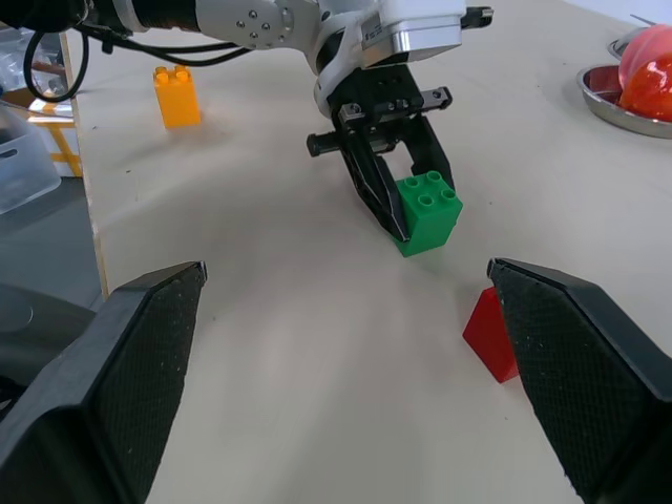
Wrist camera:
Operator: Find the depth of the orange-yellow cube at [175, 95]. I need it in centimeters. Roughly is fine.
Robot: The orange-yellow cube at [175, 95] sits about 34 cm away.
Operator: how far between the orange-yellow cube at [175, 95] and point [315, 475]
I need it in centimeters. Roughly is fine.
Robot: Straight line: 30 cm.
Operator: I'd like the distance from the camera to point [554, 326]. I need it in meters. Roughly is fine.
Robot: Close to 0.08 m.
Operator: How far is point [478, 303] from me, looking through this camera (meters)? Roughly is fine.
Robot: Close to 0.20 m.
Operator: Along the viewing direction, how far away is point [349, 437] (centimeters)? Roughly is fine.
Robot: I'd estimate 18 cm.
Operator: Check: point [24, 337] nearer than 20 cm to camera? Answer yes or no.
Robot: no
